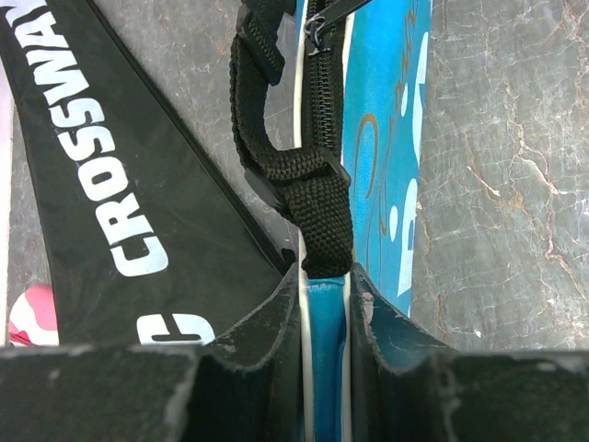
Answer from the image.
Q: Checking: how far is point (28,150) from my camera right now?
A: 17.6 inches
Q: Checking: how far is point (455,319) from my camera right now?
A: 11.9 inches
Q: Checking: how far is point (62,107) from my camera right now?
A: 17.2 inches
Q: Checking: how far is point (126,301) from my camera right now?
A: 15.0 inches
Q: Checking: how far is point (14,141) from my camera right now?
A: 20.4 inches
Q: Checking: how far is point (250,121) from my camera right now?
A: 4.5 inches
Q: Does point (549,126) sit beyond the 9 inches mark from the camera? (Y/N)
A: Y
